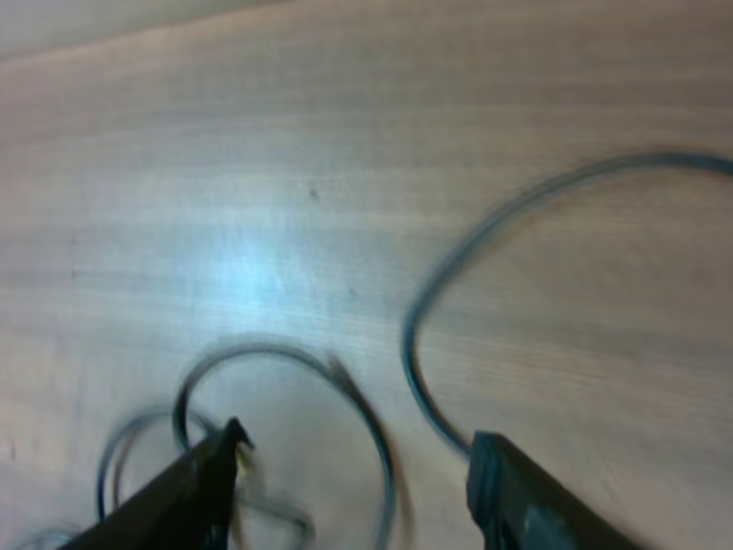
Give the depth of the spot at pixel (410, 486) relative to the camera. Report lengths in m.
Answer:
0.257 m or so.
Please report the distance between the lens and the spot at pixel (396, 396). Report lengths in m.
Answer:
Around 0.270 m.
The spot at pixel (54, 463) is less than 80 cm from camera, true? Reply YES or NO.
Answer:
YES
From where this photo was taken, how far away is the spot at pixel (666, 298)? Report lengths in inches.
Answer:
9.0 in or so.
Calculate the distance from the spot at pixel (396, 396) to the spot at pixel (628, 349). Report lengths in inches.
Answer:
roughly 4.6 in
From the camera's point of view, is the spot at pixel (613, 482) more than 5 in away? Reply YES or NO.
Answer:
YES
